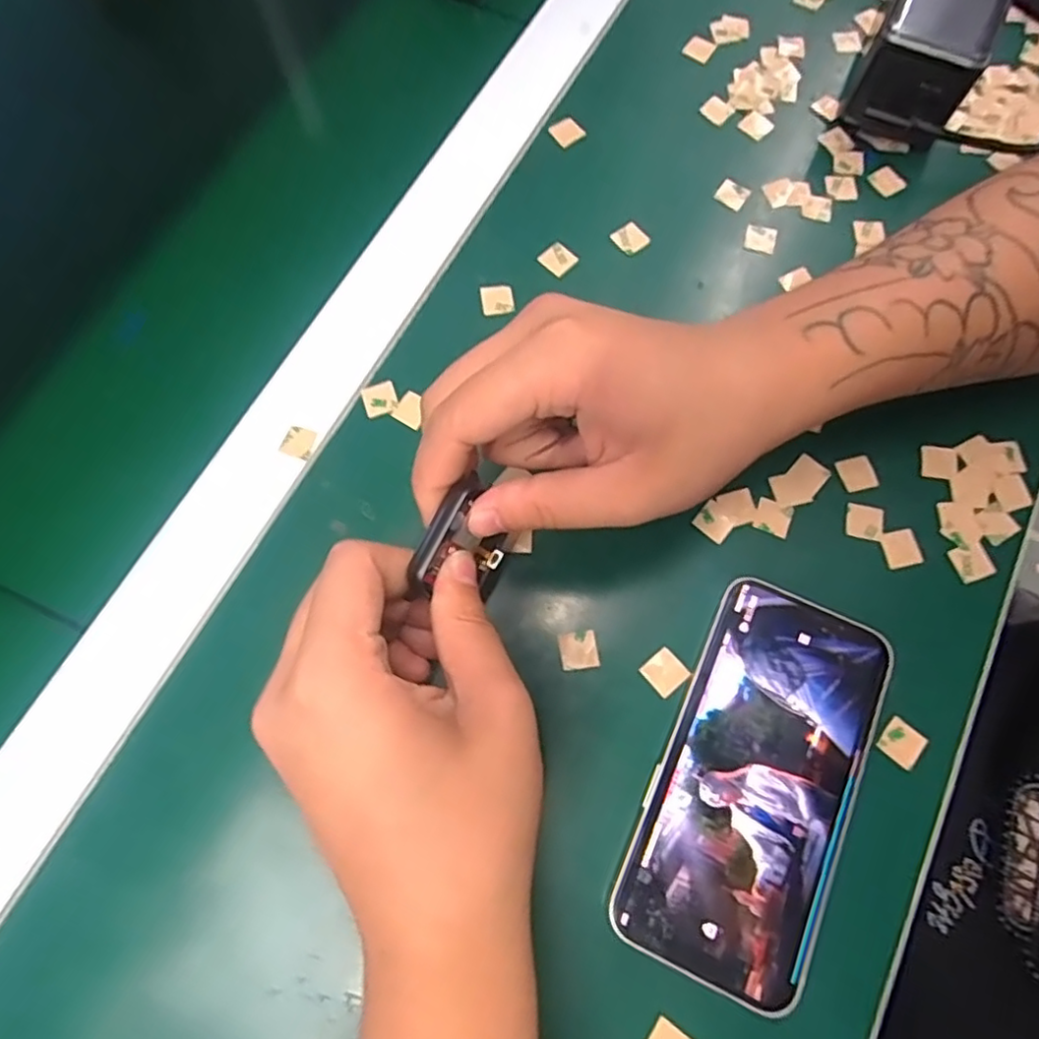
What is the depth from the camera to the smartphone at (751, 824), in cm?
25.2
